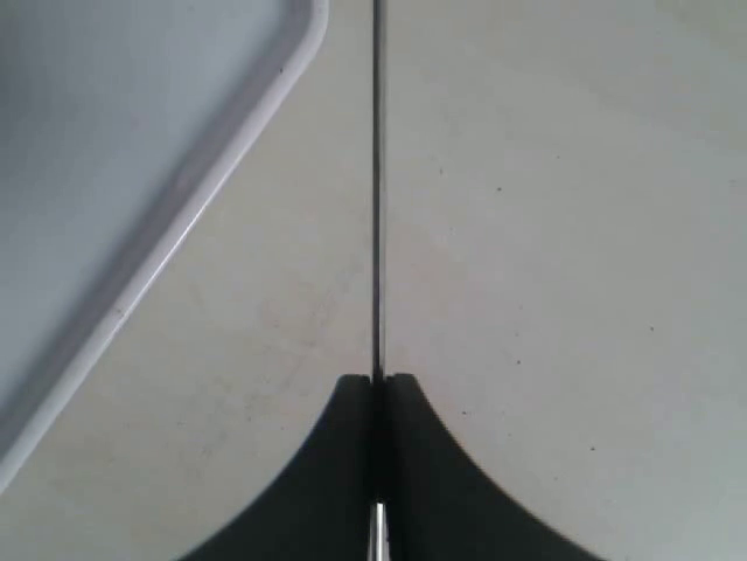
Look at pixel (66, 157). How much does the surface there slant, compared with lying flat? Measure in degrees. 1
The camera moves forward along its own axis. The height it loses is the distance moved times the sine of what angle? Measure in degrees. 87
